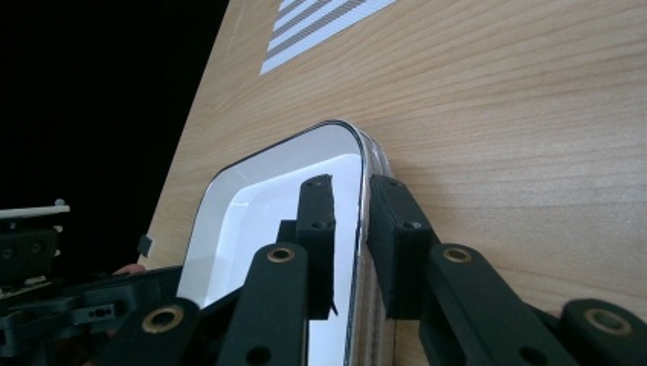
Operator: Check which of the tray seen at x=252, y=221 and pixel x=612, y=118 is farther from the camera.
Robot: the tray seen at x=252, y=221
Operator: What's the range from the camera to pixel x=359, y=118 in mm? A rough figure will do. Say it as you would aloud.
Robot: one hundred seventy-nine millimetres
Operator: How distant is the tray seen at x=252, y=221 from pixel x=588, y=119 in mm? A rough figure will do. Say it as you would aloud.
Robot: one hundred seventy-four millimetres
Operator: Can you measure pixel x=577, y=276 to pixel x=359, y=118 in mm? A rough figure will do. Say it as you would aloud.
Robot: one hundred nineteen millimetres
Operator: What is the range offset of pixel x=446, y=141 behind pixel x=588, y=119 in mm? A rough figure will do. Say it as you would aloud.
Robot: thirty-five millimetres
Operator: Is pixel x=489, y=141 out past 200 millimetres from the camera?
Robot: no
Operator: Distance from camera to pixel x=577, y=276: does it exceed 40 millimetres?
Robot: yes
